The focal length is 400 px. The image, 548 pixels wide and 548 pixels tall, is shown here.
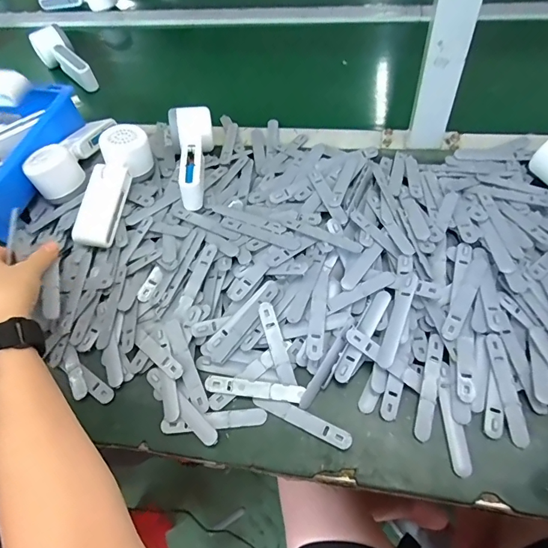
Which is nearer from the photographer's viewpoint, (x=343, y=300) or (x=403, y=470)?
(x=403, y=470)

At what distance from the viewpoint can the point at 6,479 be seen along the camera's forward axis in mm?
275

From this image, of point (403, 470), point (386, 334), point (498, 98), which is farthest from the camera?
point (498, 98)

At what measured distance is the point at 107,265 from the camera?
0.457m

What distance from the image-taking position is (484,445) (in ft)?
1.109

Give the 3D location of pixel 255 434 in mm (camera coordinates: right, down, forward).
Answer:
(-16, 143, 361)

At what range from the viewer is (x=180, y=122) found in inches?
20.60

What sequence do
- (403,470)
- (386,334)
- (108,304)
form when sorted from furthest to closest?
(108,304) → (386,334) → (403,470)

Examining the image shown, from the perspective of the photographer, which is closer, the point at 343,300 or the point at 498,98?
the point at 343,300

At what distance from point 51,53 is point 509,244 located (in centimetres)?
79.0

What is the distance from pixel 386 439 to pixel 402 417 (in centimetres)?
2.4

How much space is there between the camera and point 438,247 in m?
0.412

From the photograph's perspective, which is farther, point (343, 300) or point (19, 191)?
point (19, 191)

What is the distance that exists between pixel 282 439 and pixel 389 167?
0.352m

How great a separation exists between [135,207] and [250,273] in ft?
0.596

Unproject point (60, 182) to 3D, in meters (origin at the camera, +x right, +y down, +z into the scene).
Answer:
(-0.264, -0.112, 0.498)

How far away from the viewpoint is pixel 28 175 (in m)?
0.485

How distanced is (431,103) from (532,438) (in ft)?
1.217

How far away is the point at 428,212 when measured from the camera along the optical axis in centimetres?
44.3

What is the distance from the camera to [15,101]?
1.669ft

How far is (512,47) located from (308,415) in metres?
0.965

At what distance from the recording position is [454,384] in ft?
1.180

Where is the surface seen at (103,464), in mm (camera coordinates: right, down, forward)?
(-135, 151, 318)
